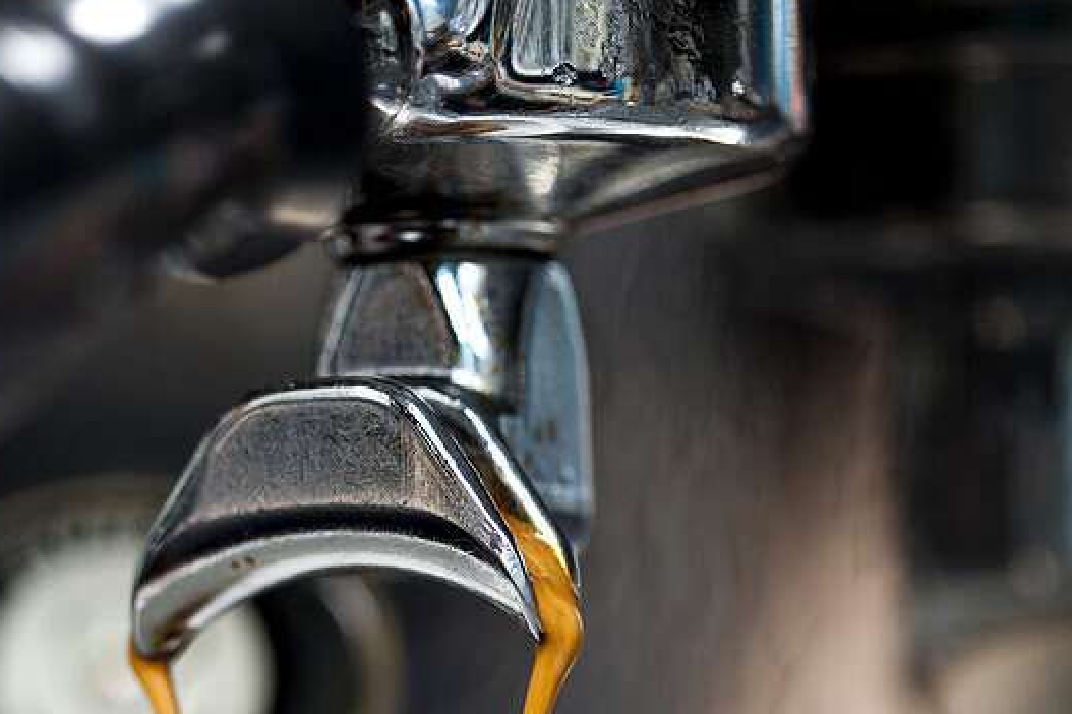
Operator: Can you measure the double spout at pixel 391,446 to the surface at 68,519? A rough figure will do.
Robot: 11cm
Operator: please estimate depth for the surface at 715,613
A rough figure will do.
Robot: 45cm
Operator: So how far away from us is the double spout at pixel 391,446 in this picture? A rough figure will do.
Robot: 34cm
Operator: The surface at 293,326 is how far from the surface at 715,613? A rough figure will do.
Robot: 5cm
